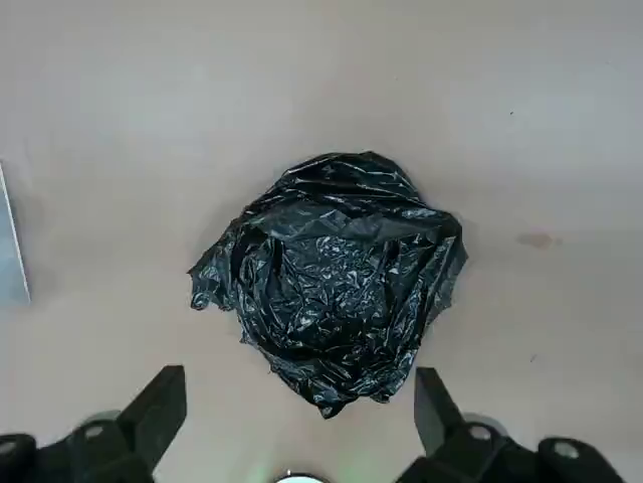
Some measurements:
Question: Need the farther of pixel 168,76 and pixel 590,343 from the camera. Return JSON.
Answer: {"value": "pixel 590,343"}

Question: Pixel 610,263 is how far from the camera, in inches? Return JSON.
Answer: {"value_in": 23.9}

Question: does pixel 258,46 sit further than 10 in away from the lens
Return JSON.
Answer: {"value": true}

